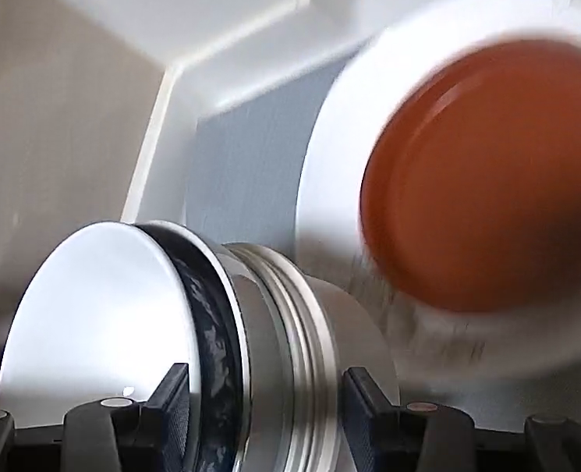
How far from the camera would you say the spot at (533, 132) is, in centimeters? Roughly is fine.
26 centimeters
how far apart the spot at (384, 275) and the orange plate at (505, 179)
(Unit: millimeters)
74 millimeters
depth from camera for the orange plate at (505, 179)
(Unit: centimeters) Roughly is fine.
26 centimeters
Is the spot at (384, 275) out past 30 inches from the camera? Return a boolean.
false
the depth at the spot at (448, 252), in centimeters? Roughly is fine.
27 centimeters
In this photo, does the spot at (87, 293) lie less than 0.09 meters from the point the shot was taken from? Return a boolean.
false
